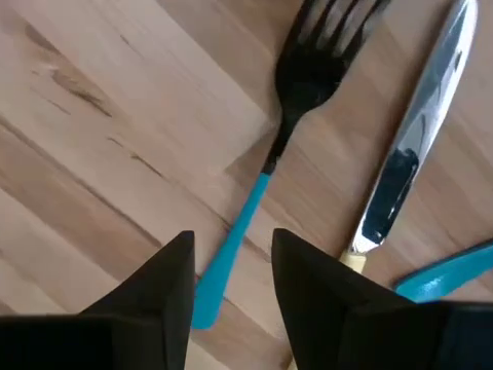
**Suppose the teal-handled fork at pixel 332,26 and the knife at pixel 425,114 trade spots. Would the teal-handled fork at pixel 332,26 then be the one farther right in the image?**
yes

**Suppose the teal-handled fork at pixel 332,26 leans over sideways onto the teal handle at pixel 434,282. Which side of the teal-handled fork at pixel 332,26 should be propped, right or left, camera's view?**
right

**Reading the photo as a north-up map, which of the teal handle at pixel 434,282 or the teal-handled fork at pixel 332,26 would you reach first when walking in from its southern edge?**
the teal handle

